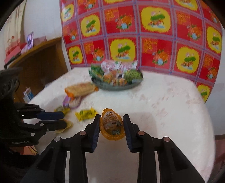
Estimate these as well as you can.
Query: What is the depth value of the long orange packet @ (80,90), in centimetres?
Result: 20.8 centimetres
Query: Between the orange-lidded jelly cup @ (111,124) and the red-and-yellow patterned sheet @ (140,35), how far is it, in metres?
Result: 0.330 metres
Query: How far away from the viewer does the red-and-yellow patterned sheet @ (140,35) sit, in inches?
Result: 10.5 inches
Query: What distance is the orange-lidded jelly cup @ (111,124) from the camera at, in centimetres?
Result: 11.1 centimetres
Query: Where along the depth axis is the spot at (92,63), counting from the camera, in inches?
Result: 17.3 inches
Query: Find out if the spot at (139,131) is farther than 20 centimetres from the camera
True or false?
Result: false
